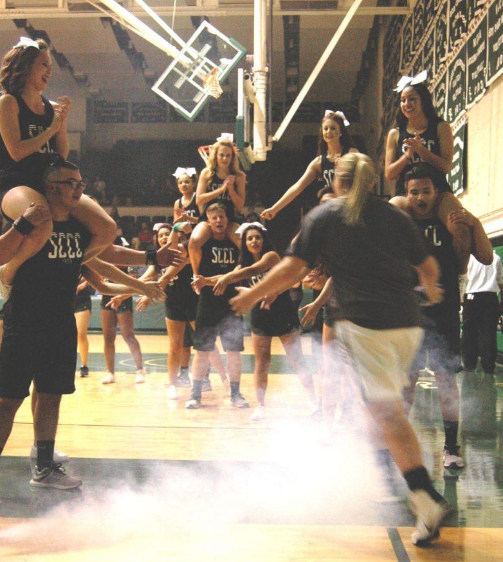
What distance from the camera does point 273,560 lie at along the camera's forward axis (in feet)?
7.76

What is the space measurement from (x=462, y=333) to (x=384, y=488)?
5228mm

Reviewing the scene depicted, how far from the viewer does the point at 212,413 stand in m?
5.16

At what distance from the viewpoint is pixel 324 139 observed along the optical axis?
16.0 feet

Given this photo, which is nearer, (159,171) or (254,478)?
(254,478)

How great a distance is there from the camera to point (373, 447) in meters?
3.33

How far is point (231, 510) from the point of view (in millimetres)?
2884

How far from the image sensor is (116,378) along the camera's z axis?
6971 mm

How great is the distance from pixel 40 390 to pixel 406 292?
70.1 inches

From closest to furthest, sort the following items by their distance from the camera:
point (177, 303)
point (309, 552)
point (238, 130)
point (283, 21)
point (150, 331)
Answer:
point (309, 552)
point (177, 303)
point (238, 130)
point (150, 331)
point (283, 21)

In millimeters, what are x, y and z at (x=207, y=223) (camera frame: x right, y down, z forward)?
(-370, -487, 5514)

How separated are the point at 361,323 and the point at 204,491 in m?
1.23

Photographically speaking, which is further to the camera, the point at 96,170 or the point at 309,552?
the point at 96,170

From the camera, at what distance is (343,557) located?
7.92 ft

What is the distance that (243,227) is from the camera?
5171mm

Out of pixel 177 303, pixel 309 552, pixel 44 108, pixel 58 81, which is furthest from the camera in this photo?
pixel 58 81

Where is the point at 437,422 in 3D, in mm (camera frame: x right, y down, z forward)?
(1362, 1035, 4806)

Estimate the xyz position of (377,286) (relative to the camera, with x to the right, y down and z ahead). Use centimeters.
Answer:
(48, 2, 253)

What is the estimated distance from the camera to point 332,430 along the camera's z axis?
4409mm

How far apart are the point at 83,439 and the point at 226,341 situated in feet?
4.87

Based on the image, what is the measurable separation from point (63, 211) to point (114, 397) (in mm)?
3033

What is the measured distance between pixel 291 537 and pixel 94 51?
59.4 ft

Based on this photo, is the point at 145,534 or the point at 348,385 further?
the point at 348,385
